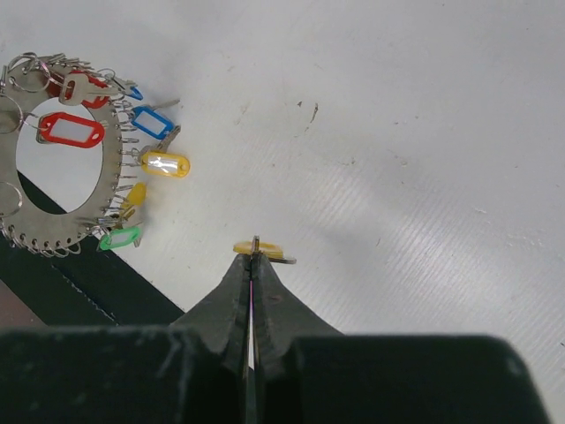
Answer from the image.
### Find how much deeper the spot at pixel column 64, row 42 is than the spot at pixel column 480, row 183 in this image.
~9.8 cm

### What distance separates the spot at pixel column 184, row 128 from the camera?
~37.5 cm

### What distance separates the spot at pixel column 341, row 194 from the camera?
~33.8 cm

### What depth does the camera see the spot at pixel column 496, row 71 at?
~30.7 cm

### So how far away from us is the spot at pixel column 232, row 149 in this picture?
~36.2 cm

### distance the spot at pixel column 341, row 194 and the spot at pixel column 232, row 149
~11.1 cm

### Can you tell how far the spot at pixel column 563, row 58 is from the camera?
~29.7 cm

